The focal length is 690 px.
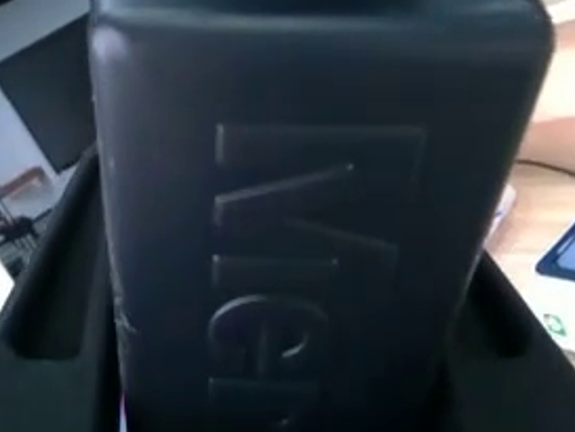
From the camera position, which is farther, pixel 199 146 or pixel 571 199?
pixel 571 199

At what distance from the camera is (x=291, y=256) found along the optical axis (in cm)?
6.4

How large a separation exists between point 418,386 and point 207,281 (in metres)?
0.029

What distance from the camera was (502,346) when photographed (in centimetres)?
9.0

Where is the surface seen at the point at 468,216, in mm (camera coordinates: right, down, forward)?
(16, 0, 63)

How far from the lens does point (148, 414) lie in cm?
8.0

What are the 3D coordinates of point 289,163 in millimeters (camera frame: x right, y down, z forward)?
(0, -4, 57)

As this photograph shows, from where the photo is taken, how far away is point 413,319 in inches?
2.83

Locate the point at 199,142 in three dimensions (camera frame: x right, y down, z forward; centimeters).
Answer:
(-0.7, -0.6, 5.5)

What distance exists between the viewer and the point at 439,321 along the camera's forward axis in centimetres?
7.3

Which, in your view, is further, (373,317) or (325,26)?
(373,317)

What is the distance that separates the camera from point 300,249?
0.064 meters

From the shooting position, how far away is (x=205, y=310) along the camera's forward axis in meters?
0.068

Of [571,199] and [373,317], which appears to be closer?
[373,317]

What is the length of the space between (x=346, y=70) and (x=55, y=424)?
47 millimetres

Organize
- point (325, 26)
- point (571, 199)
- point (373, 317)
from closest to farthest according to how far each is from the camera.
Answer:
point (325, 26) → point (373, 317) → point (571, 199)

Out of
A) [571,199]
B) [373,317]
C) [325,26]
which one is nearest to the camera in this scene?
[325,26]

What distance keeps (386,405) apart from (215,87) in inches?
1.82

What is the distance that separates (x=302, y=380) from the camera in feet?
0.252

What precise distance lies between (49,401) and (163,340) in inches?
0.57

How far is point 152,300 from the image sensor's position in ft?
0.219

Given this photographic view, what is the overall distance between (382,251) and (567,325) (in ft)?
1.665
